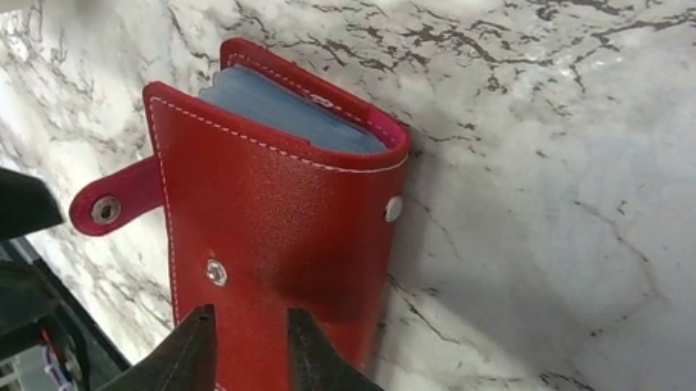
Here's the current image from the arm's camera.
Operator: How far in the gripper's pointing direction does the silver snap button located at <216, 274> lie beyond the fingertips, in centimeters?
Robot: Roughly 2.5 cm.
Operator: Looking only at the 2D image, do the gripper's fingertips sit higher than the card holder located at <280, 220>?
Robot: No.
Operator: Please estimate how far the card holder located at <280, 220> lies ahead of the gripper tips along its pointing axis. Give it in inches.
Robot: Roughly 0.6 in.
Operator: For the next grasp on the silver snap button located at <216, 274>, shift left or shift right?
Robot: Left.
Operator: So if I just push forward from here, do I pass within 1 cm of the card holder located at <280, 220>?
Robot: No.
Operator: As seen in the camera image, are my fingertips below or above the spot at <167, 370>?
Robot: Above.
